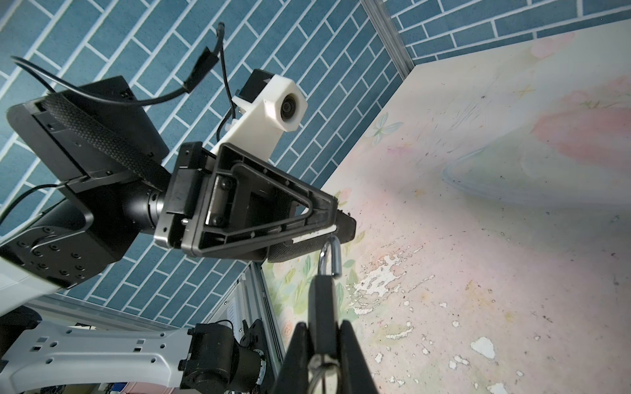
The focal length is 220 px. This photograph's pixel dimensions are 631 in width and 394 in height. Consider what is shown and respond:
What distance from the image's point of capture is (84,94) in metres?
0.126

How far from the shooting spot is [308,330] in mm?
89

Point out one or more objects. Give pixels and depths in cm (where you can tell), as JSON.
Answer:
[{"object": "key ring", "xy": [320, 370]}, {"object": "dark padlock", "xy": [322, 299], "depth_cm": 8.4}]

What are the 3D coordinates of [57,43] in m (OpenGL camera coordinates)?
(-0.467, 0.271, -0.396)

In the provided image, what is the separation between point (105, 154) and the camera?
139mm

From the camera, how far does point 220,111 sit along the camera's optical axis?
530 millimetres

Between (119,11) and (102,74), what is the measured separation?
111mm

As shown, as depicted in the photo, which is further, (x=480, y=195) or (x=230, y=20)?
(x=230, y=20)

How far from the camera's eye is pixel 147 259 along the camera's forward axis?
0.574 m

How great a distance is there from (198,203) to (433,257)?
312 mm

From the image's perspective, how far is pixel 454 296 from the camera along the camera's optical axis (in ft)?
0.916

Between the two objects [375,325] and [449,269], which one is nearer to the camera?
[449,269]

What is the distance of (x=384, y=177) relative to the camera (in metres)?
0.481

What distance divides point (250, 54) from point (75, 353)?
0.572 meters

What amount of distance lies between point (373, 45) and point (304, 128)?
0.293m

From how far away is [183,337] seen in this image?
1.139ft

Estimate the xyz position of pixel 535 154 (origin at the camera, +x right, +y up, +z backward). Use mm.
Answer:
(290, 67, -301)

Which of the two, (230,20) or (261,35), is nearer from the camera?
(230,20)
